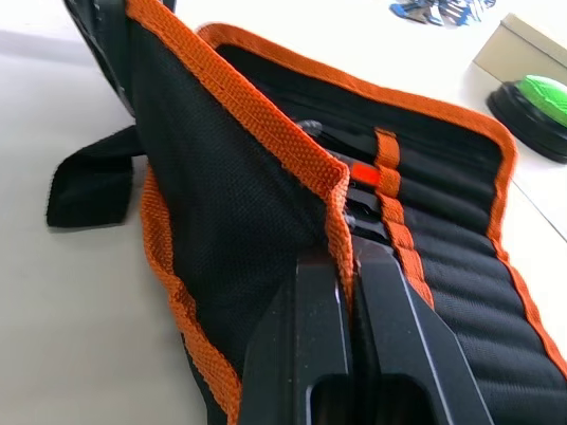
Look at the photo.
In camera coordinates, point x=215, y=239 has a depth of 11.4 cm.
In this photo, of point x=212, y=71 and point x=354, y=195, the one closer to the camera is point x=212, y=71.
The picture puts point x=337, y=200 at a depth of 9.7 cm.
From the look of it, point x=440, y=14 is 49.3 cm from the camera.
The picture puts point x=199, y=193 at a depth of 11.8 cm.
